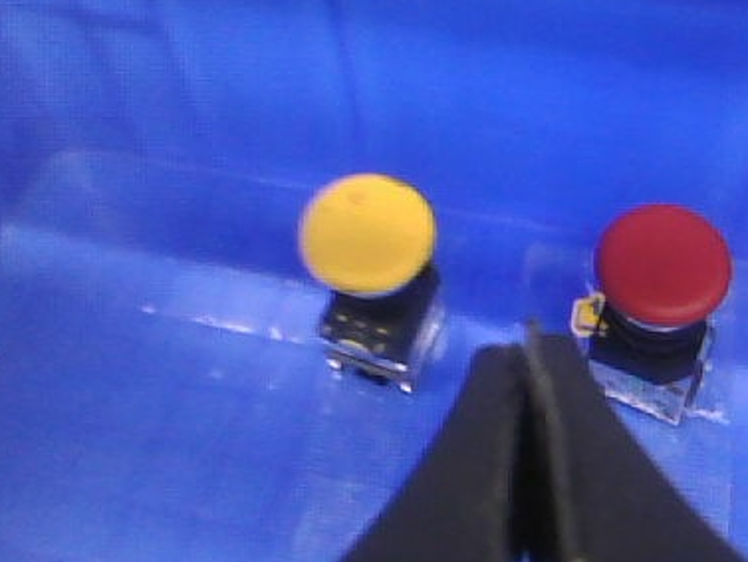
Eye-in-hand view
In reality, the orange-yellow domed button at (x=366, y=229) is 3.7 cm wide.
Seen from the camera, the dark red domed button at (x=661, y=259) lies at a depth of 26.6 cm.
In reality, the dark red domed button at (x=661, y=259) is 3.7 cm wide.
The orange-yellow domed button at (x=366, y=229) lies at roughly 27.0 cm from the camera.
